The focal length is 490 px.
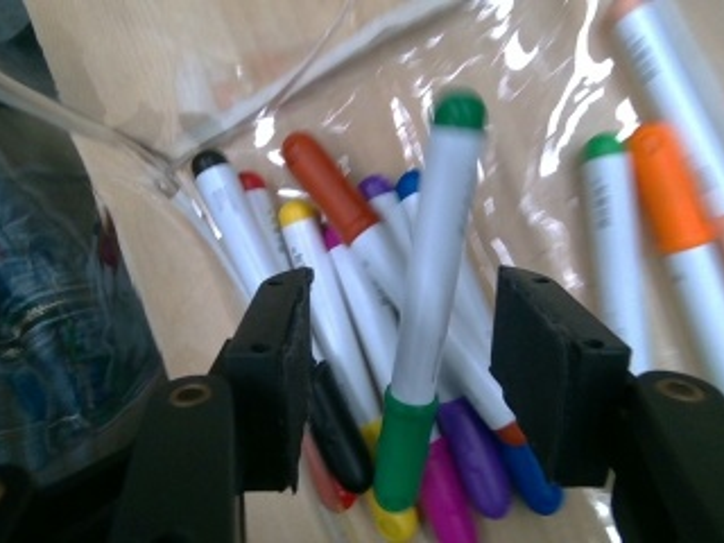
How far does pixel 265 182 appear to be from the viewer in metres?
0.204

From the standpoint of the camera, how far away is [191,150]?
208 millimetres

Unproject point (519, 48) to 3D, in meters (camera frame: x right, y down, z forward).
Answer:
(0.062, -0.089, 0.195)

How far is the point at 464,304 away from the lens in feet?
0.589

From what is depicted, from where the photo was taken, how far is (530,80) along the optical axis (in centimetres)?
19.4

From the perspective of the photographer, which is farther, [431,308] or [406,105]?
[406,105]

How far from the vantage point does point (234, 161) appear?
0.679ft

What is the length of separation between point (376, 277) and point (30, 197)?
208 mm

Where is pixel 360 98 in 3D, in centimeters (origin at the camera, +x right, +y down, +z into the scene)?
(-0.1, -7.1, 20.2)

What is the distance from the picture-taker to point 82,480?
0.062 metres

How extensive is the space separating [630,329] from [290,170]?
0.455 feet

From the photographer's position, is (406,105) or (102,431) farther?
(102,431)

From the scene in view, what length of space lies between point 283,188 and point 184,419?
0.150 meters

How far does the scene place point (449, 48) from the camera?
0.198 m

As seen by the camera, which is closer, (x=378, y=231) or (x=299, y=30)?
(x=378, y=231)

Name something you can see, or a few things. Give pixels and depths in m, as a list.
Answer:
- orange marker (677, 216): 0.171 m
- green marker (431, 281): 0.154 m

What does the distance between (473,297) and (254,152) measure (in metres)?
0.108

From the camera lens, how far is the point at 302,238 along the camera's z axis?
0.188m
